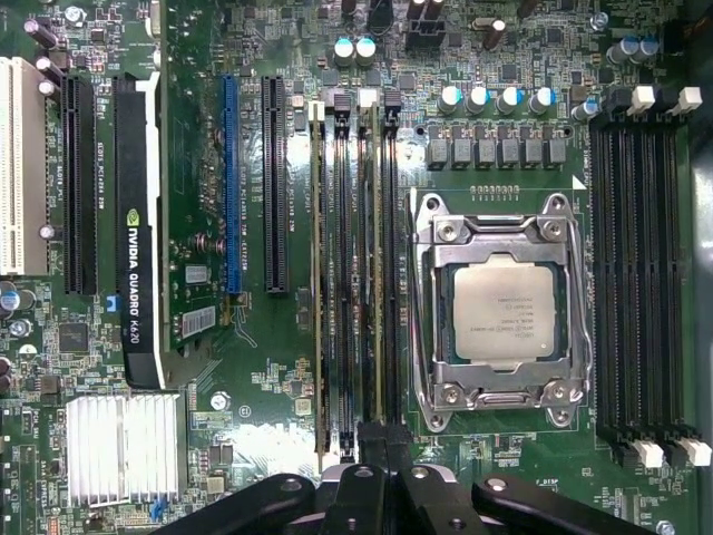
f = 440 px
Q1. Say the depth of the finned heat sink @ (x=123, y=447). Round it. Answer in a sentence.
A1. From the lens, the finned heat sink @ (x=123, y=447) is about 18cm away.

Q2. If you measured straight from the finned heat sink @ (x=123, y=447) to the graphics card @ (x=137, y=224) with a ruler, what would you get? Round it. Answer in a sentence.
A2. The direct distance between the finned heat sink @ (x=123, y=447) and the graphics card @ (x=137, y=224) works out to 11cm.

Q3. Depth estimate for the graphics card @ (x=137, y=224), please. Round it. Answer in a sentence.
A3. The camera is separated from the graphics card @ (x=137, y=224) by 12cm.

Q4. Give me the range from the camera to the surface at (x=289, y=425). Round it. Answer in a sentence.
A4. Along the camera's viewing axis, the surface at (x=289, y=425) is 19cm out.

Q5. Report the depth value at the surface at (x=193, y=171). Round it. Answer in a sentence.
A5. Along the camera's viewing axis, the surface at (x=193, y=171) is 14cm out.

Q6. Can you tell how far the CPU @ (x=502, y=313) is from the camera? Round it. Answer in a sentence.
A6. The range from the camera to the CPU @ (x=502, y=313) is 19cm.

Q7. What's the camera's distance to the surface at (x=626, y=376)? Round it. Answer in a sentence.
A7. The surface at (x=626, y=376) is at a depth of 19cm.

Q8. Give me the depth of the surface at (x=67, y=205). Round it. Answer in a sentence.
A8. The camera is separated from the surface at (x=67, y=205) by 18cm.

